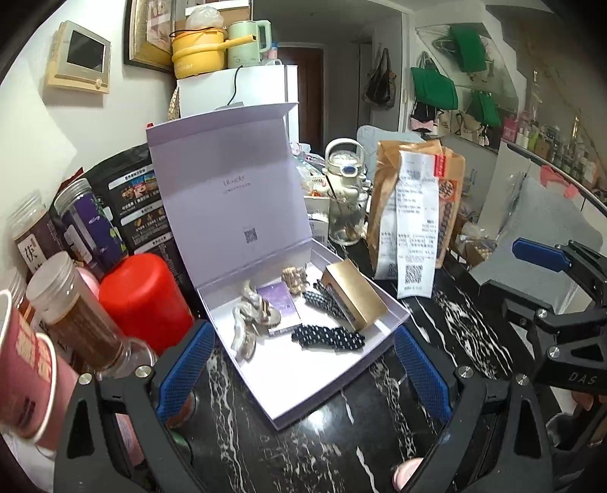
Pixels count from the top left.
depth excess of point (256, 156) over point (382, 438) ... 13.1 cm.
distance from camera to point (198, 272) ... 32.1 cm.
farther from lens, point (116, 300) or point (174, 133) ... Point (174, 133).
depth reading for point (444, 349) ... 29.3 cm.
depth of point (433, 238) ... 34.8 cm.
